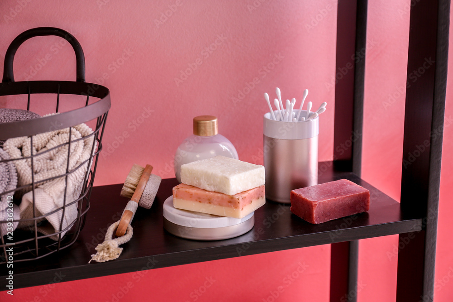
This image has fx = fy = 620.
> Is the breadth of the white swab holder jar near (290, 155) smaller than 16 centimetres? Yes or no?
yes
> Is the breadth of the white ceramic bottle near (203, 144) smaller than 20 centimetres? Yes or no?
yes
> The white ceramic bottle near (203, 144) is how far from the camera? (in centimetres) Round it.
81
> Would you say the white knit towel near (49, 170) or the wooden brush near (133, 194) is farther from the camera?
wooden brush
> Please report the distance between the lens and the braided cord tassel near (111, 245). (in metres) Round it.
0.68
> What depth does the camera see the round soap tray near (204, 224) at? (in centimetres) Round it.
71
